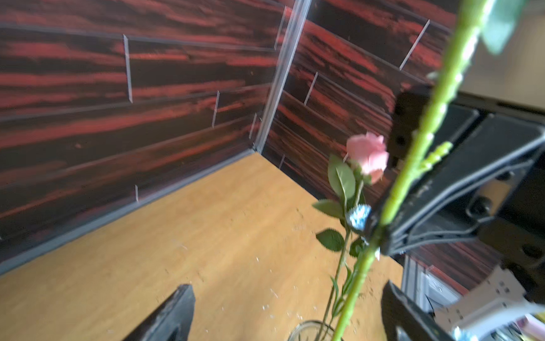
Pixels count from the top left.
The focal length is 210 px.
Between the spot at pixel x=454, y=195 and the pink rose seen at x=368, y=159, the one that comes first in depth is the spot at pixel x=454, y=195.
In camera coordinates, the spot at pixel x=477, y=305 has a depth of 37.5 centimeters.
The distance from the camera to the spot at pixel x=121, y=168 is 48.4 centimeters.
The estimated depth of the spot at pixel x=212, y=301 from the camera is 45.8 centimeters.
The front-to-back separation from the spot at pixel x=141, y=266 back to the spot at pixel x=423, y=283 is 21.0 centimeters.
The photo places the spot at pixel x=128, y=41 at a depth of 36.0 centimeters.
